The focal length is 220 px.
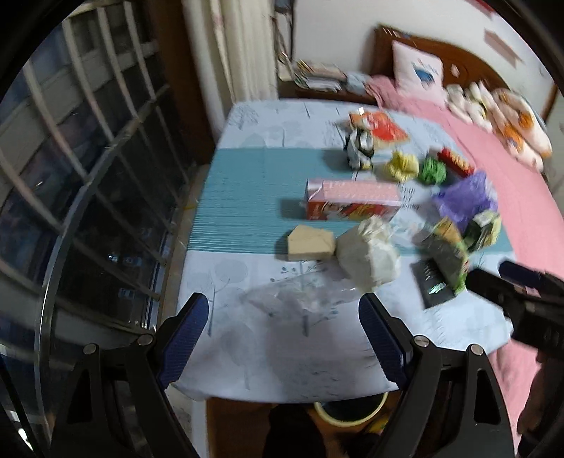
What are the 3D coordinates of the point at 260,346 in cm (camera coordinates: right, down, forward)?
(-2.4, 12.6, 22.9)

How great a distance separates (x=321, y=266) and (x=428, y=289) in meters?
0.163

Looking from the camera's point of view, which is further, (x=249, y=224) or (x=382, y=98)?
(x=382, y=98)

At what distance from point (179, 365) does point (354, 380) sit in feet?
0.707

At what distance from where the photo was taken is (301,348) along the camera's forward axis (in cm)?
22.8

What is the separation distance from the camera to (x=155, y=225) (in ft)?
1.903

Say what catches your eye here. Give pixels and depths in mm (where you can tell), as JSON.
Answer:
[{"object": "blue-and-white cloth", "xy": [246, 183], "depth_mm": 351}, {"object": "tan wedge", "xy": [310, 242], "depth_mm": 269}, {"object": "metal grille", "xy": [88, 158]}, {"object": "crumpled white paper", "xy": [368, 255], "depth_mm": 218}, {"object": "purple bag", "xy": [465, 197], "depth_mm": 266}, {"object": "black packet", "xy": [435, 283], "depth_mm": 253}]

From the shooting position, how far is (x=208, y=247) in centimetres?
29.3

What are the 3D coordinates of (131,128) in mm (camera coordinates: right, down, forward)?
(-379, -278, 400)

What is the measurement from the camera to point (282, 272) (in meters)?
0.275

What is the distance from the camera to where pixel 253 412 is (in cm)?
65.9

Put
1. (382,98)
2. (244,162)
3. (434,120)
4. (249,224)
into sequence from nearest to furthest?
(249,224) → (244,162) → (434,120) → (382,98)

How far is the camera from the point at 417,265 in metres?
0.274

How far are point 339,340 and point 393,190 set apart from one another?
214 mm

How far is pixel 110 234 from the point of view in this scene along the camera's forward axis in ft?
1.225

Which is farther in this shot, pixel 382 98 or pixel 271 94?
pixel 382 98

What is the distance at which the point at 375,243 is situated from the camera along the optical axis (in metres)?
0.216

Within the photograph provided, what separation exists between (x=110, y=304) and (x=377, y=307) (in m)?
0.522
